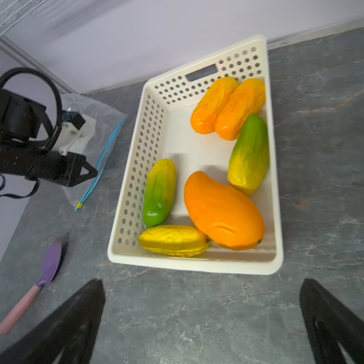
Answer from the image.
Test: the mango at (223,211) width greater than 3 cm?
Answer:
Yes.
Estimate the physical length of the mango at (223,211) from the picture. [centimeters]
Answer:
13.5 cm.
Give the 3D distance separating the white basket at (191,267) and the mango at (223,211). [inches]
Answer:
3.0 in.
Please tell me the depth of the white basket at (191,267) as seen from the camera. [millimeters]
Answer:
248 mm.
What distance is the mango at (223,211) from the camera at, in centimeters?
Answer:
27.1 cm.
